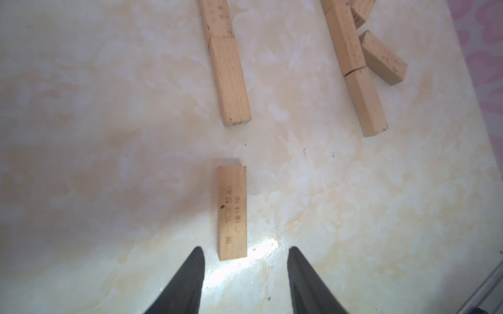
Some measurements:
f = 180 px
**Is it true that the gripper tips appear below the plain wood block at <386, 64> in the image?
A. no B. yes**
B. yes

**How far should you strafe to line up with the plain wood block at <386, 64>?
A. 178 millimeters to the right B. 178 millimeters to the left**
A. 178 millimeters to the right

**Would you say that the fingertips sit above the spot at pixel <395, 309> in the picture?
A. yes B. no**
A. yes

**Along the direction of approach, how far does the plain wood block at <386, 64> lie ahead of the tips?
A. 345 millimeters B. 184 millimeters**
B. 184 millimeters

